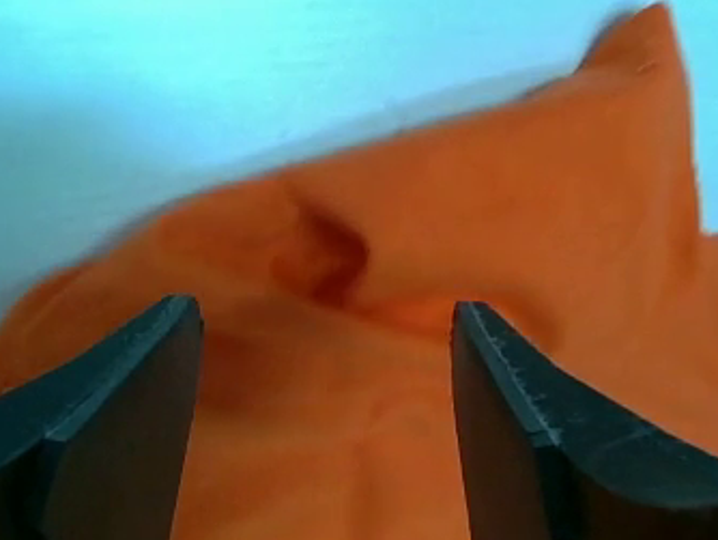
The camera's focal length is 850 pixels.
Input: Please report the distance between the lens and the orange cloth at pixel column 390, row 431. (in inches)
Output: 9
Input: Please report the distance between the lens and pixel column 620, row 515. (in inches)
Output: 2
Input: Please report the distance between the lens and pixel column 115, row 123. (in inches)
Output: 7
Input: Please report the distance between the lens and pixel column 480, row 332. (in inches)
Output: 5
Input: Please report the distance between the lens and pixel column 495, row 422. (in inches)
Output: 4
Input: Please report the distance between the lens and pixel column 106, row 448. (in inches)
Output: 4
